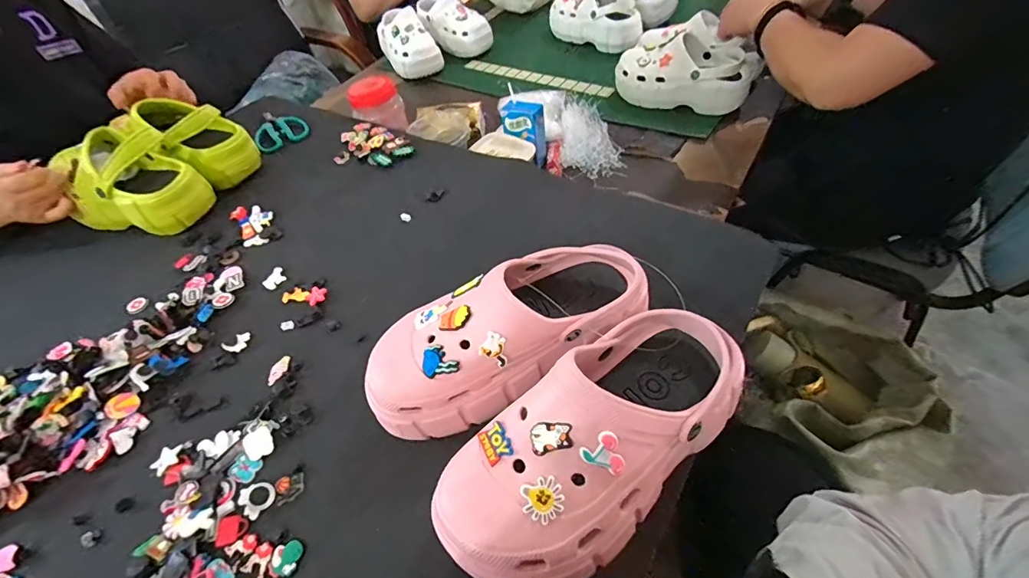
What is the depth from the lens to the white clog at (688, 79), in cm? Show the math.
Edges: (616, 64), (755, 80)
True size across the line of sight ≈ 27.0 cm
Size in pixels = √((755 − 616)² + (80 − 64)²) = 140 px
Focal length ≈ 450 px
Depth = focal length × true size / size in pixels = 450 × 27.0 / 140 = 86.8 cm
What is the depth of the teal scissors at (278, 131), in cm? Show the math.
Edges: (254, 134), (310, 134)
True size across the line of sight ≈ 10.0 cm
Size in pixels = 310 − 254 = 56 px
Depth = focal length × true size / size in pixels = 450 × 10.0 / 56 = 80.4 cm
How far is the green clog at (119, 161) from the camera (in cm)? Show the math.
Edges: (50, 168), (209, 182)
True size across the line of sight ≈ 22.6 cm
Size in pixels = √((209 − 50)² + (182 − 168)²) = 160 px
Depth = focal length × true size / size in pixels = 450 × 22.6 / 160 = 63.6 cm
